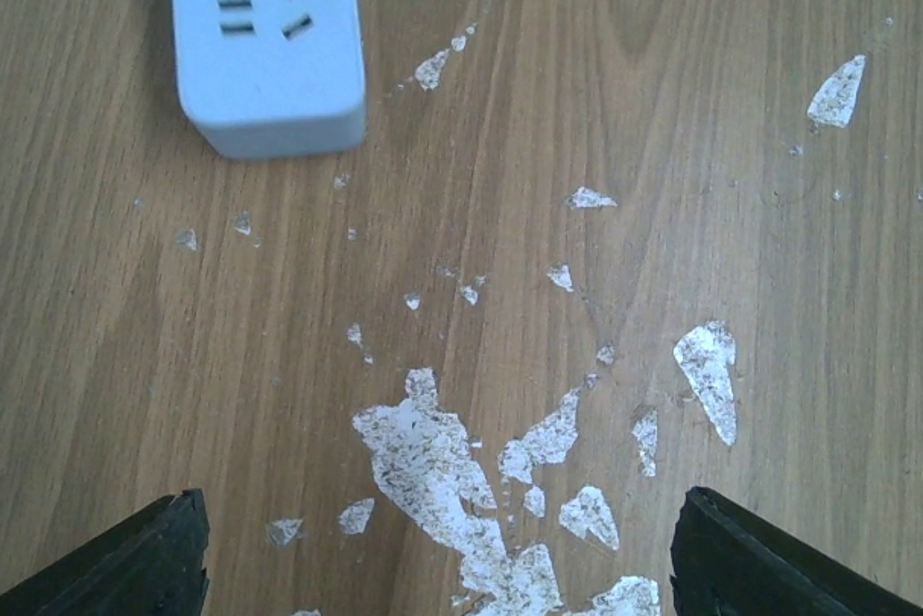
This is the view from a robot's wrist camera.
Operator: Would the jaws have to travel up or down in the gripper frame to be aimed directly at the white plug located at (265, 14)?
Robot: Shift up.
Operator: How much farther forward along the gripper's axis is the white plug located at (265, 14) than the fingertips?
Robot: That'd be 84 millimeters.
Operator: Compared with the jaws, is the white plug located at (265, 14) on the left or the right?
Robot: For the white plug located at (265, 14), it's left.
